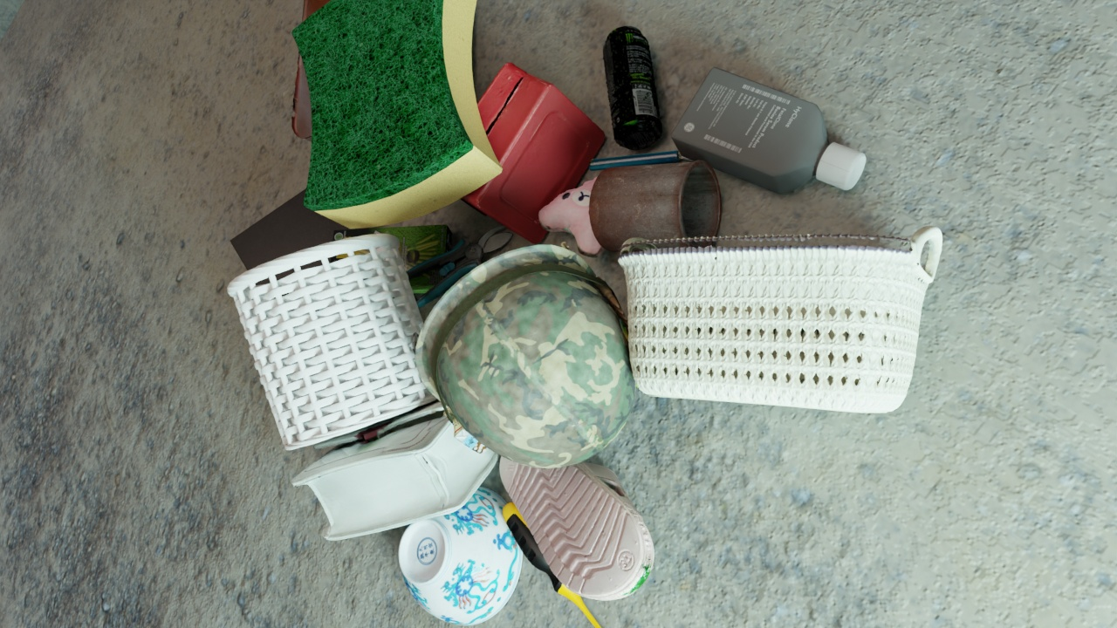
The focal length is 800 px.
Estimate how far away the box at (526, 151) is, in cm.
88.9
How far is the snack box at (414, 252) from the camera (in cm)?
99.5
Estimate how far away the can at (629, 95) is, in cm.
87.8
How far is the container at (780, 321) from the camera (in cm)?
65.9
